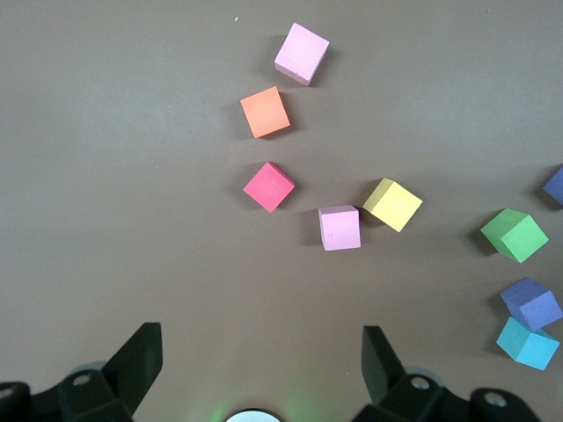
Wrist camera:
Query: To place a cup beside the pink block at <303, 48> on the side away from the green cube at <513, 232>, should it go right or left of the pink block at <303, 48> in the image? Format: JSON
Result: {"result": "left"}
Query: Which way should the green cube at <513, 232> slide to get closer to the centre of the photo, right or left? Format: JSON
Result: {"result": "left"}
Query: Project the centers of the purple block at <532, 305> and the pink block at <303, 48> onto the image's horizontal axis. Which end of the resulting interval, right or left, comes from the purple block at <532, 305>? Format: JSON
Result: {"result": "right"}
Query: With y measured upward from the image's bottom edge, is the y of the green cube at <513, 232> greater than the y of the purple block at <532, 305>? Format: JSON
Result: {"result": "yes"}
Query: When the yellow block at <391, 202> and the purple block at <532, 305> are slid together sideways, which edge of the purple block at <532, 305> makes contact, right or left? Format: JSON
Result: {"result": "left"}
